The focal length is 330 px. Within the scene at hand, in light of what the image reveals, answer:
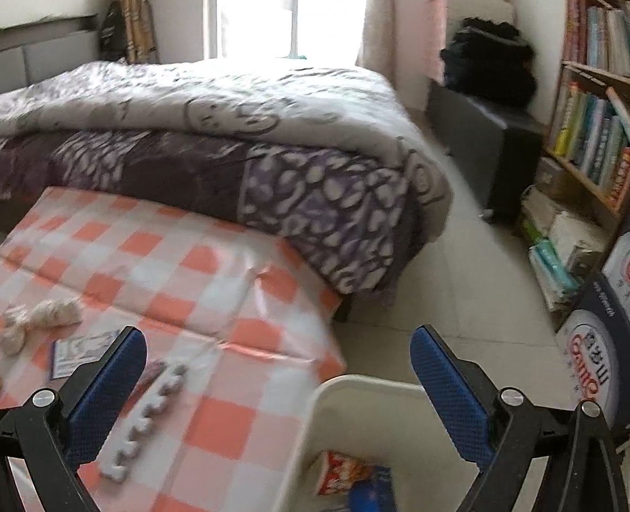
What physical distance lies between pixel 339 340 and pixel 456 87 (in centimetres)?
143.2

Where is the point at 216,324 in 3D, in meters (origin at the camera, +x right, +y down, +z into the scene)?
(-0.114, 0.082, 0.367)

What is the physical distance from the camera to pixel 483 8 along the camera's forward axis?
1.316 meters

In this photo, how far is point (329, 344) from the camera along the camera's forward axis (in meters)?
0.404

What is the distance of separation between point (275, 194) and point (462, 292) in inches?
23.85

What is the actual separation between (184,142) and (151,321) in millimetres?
382

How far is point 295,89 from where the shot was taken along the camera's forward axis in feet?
3.113

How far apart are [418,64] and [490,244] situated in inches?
67.55

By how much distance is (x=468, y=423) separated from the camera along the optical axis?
0.073 metres

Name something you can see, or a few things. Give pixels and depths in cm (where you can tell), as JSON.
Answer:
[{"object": "bookshelf", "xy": [608, 96]}, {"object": "red wrapper", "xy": [341, 471], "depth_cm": 41.8}, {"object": "purple quilt", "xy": [196, 169], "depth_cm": 54.8}]

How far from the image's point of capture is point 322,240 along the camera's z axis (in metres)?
0.534

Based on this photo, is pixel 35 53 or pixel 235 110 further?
pixel 35 53

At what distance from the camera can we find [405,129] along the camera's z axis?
0.620m

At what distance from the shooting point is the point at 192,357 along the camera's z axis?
326 mm

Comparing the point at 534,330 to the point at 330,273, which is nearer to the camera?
the point at 330,273

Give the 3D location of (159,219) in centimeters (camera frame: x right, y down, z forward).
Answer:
(-27.0, -6.3, 52.2)

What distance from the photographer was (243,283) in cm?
43.2

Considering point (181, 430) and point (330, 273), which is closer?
point (181, 430)
